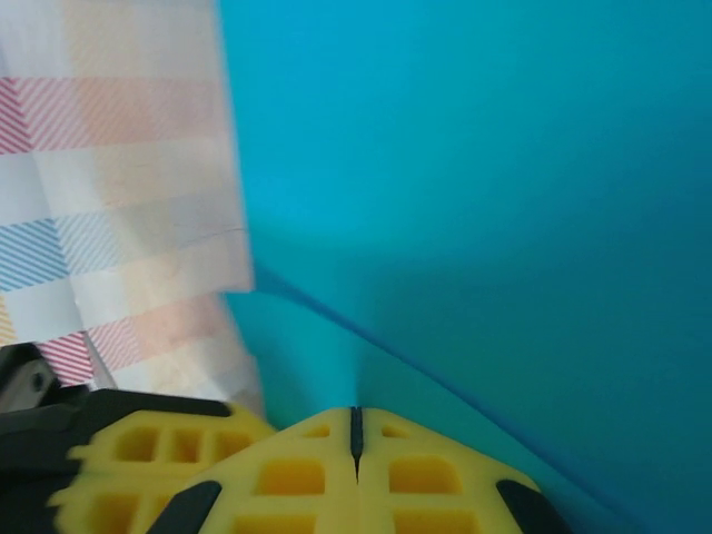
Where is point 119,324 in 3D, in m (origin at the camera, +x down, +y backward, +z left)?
(0.044, -0.343, 0.182)

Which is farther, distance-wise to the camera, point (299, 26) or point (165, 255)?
point (165, 255)

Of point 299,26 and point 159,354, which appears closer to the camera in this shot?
point 299,26

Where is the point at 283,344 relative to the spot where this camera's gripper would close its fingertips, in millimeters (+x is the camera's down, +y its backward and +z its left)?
(-14, -29, 20)

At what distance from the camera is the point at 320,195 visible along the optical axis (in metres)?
0.090

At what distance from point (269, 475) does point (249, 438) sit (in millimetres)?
56

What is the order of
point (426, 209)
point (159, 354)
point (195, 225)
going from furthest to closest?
point (159, 354)
point (195, 225)
point (426, 209)

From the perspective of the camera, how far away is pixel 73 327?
63.5 cm

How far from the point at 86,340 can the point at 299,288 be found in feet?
2.068

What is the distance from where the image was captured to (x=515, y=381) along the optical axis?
6.5 centimetres

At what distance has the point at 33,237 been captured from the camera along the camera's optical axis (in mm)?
574

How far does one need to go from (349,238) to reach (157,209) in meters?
0.128

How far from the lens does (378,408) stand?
0.300 feet

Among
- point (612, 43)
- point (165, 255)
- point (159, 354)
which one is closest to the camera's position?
point (612, 43)

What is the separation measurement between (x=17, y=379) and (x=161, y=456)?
2.36 inches

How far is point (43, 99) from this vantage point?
13.69 inches

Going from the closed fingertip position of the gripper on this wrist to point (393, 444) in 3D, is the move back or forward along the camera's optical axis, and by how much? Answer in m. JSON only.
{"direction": "back", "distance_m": 0.019}

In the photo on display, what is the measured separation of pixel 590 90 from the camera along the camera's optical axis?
0.152 ft

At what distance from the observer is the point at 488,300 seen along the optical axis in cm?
6.4

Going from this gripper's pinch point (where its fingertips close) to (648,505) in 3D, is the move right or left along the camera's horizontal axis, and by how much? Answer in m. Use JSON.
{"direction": "right", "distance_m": 0.036}

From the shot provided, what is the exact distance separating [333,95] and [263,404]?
0.346 feet

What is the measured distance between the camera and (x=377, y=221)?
0.256 ft

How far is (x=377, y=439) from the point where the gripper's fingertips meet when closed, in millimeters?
19

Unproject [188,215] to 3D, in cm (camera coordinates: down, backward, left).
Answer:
(-1.9, -15.5, 5.8)

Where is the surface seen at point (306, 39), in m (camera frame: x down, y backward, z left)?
(-0.042, -0.081, 0.008)

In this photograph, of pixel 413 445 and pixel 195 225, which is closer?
pixel 413 445
